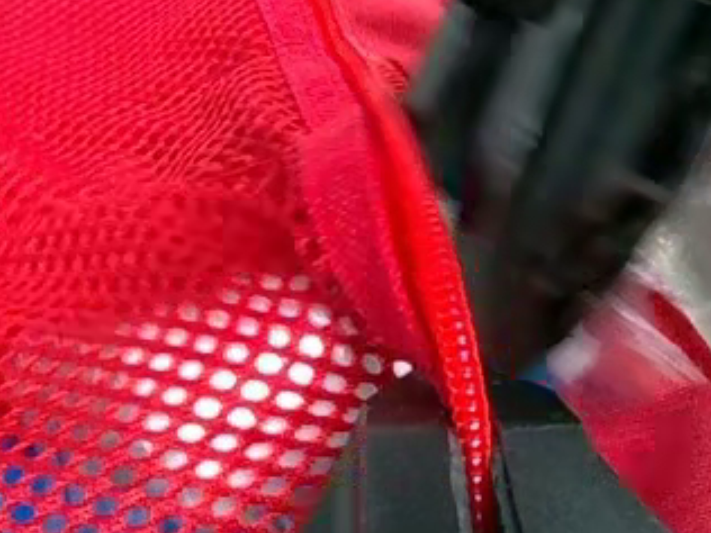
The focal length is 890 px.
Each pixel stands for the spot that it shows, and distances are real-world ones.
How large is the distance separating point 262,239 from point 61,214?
3.8 cm

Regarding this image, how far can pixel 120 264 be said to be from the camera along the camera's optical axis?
134 mm

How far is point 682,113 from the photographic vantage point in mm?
103

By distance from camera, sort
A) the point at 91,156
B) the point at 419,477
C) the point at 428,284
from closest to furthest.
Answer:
the point at 419,477
the point at 428,284
the point at 91,156

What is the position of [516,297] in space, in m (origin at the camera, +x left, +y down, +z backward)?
(-0.020, 0.004, -0.108)

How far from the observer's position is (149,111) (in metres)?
0.168

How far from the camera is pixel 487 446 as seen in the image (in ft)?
0.244

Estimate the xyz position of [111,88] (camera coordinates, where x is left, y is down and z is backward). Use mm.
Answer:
(48, -35, -176)

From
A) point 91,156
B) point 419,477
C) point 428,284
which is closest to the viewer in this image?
point 419,477

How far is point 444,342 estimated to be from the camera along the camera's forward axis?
98mm

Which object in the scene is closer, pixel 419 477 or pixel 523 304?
pixel 419 477

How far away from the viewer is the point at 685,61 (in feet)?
0.332

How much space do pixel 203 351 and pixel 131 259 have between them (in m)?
0.022

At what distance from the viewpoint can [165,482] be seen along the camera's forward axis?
0.357 feet

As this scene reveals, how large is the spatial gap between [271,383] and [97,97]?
0.085 metres

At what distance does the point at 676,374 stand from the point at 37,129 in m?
0.124

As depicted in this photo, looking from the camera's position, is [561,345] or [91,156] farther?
[91,156]

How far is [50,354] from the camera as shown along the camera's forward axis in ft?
0.420

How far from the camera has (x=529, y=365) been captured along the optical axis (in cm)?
11.8

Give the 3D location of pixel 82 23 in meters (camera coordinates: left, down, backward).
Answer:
(0.058, -0.052, -0.191)

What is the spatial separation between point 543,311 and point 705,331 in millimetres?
55

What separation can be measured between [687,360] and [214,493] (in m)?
0.079

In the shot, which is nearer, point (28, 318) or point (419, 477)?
point (419, 477)
